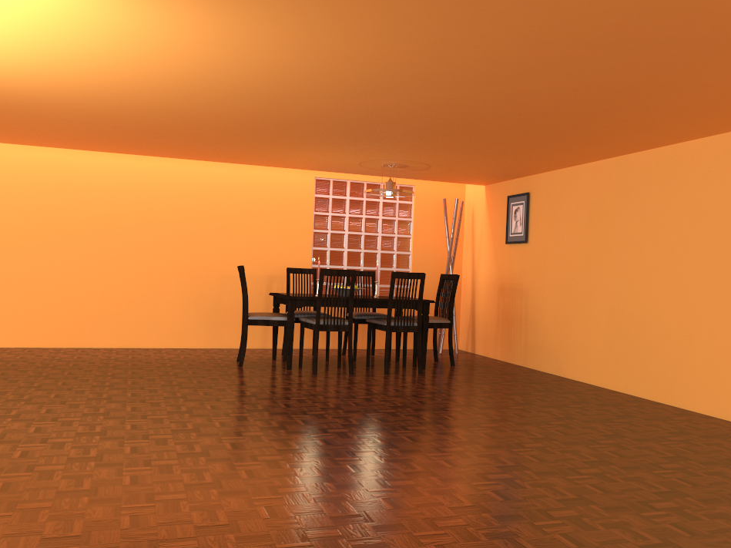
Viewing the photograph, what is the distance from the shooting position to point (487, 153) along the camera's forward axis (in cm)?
515

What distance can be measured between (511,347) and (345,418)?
3.08m

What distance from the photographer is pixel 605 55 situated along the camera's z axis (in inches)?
111

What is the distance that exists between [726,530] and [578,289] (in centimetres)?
333

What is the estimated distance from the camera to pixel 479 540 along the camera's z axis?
6.71ft

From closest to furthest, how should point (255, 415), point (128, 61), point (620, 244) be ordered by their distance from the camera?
1. point (128, 61)
2. point (255, 415)
3. point (620, 244)

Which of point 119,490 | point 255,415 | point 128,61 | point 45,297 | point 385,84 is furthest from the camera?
point 45,297

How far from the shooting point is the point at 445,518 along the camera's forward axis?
2.22 metres

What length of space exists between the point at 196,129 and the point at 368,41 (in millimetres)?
2231

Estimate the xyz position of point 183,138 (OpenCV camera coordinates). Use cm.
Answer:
(-134, -100, 500)

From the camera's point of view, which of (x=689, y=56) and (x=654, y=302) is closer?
(x=689, y=56)

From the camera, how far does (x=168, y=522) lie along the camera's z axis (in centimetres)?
207

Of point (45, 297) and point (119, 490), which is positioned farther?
point (45, 297)

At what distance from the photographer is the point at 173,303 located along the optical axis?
20.9 ft

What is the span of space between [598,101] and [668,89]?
353 mm

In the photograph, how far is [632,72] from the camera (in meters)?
3.02

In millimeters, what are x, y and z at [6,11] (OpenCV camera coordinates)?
(-1355, -992, 2559)

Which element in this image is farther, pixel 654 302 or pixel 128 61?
pixel 654 302

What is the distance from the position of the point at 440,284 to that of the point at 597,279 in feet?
4.83

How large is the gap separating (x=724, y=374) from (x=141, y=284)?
477cm

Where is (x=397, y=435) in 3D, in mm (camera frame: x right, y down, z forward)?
(153, 784, 3315)

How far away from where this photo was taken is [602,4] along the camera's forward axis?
2296 mm

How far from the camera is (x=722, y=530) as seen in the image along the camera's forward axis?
2222 mm
